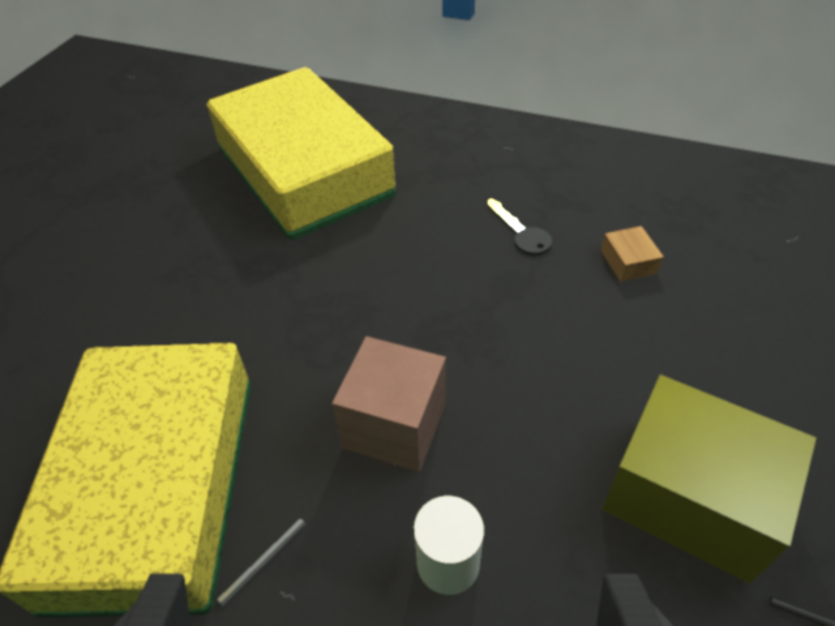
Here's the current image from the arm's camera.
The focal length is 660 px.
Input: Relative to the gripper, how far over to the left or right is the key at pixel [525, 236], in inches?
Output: 2.9 inches to the right
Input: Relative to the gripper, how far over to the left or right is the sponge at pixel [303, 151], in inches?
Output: 2.1 inches to the left
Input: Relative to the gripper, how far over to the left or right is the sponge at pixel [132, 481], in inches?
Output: 4.0 inches to the left
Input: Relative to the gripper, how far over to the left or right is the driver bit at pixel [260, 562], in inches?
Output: 2.1 inches to the left
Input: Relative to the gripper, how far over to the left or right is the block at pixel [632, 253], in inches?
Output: 4.9 inches to the right
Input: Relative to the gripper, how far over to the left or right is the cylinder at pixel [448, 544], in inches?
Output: 0.7 inches to the right
